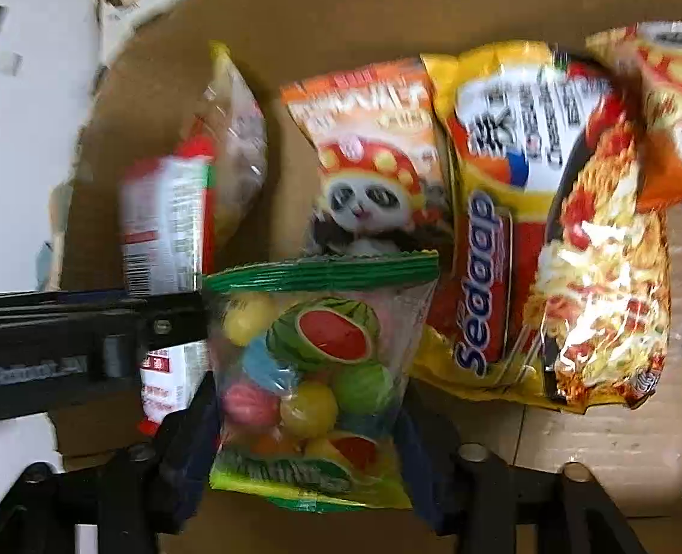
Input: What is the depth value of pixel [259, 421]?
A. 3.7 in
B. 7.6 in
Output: A. 3.7 in
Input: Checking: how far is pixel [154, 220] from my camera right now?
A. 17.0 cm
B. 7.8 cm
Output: A. 17.0 cm
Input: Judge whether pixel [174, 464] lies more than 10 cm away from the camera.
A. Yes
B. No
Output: B. No
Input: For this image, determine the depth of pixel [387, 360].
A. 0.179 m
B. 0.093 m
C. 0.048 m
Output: B. 0.093 m
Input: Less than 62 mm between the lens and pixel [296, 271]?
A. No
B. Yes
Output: A. No
